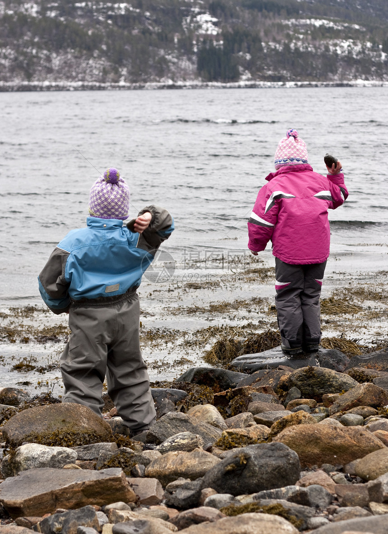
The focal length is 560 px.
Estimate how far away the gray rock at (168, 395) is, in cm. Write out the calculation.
Endpoints: (151, 395), (187, 395)
Physical size ~ 31.7 cm
Size in pixels = 187 - 151 = 36 px
Depth = focal length * physical size / size in pixels = 560 * 31.7 / 36 = 493.1 cm
